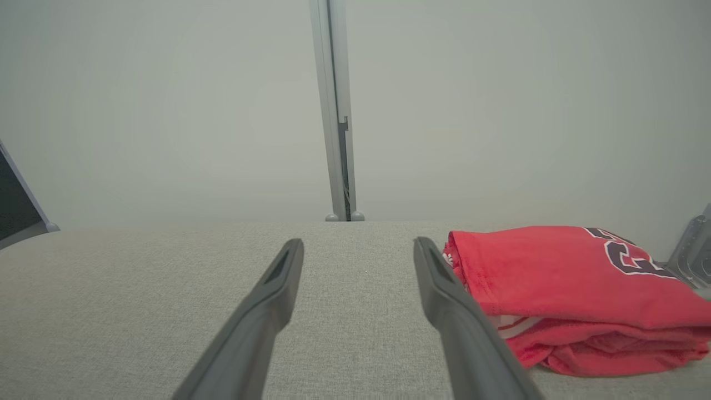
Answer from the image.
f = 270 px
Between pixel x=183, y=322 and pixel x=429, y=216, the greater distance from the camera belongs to pixel x=429, y=216.
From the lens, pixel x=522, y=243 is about 0.287 m away.
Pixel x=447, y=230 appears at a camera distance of 0.443 m.
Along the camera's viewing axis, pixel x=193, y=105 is 0.681 m out.
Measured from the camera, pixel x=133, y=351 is 0.254 m away.
